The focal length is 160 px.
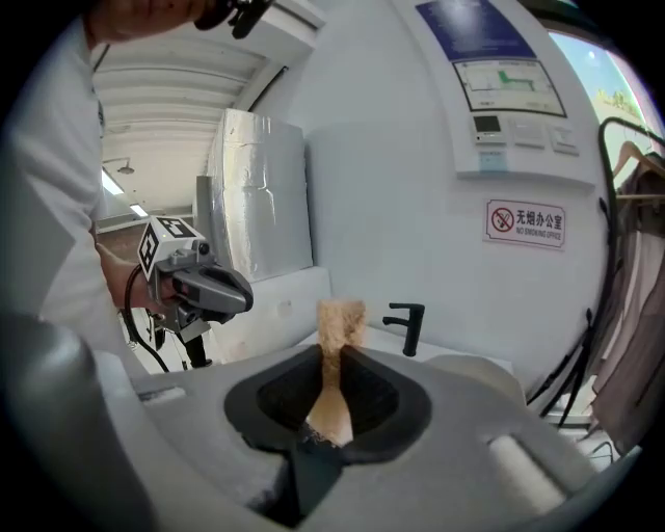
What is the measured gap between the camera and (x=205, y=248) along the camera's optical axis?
199 mm

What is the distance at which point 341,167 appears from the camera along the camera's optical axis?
1.900 ft

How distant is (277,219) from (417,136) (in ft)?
1.905

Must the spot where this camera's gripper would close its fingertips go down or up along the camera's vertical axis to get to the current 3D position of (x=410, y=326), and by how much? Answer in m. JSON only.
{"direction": "down", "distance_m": 0.130}

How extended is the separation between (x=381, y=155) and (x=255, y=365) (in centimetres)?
63.0

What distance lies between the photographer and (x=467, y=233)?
0.365 m

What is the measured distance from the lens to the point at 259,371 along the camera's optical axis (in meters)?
0.061

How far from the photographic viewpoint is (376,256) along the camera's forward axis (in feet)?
1.848

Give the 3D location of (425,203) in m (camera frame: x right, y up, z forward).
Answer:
(0.281, 0.193, 0.424)

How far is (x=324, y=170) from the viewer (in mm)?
633

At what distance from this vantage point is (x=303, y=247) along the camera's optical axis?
706 millimetres

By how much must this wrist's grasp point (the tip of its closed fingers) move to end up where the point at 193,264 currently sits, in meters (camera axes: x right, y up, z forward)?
(-0.190, 0.055, 0.071)

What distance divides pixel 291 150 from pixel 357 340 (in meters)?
0.773

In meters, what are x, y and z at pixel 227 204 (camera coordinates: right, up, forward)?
(-0.360, 0.209, 0.449)

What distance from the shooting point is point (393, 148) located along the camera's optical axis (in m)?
0.438

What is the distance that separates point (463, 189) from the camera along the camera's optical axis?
1.125 feet

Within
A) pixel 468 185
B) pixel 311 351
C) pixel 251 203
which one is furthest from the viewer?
pixel 251 203

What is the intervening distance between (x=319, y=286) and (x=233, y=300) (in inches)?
21.02

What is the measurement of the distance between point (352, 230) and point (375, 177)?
0.215 meters

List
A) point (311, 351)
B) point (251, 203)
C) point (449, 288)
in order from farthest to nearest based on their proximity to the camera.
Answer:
point (251, 203), point (449, 288), point (311, 351)

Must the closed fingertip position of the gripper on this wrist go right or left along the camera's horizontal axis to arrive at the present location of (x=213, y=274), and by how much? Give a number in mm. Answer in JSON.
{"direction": "left", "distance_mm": 176}

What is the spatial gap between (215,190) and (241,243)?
29.1 cm

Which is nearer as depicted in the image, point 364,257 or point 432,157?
point 432,157

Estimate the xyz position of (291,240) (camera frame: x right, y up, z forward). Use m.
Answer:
(-0.182, 0.109, 0.654)

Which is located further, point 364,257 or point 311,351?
point 364,257

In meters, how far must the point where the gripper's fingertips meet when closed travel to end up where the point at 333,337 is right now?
0.008

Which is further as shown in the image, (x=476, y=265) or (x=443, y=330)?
(x=443, y=330)
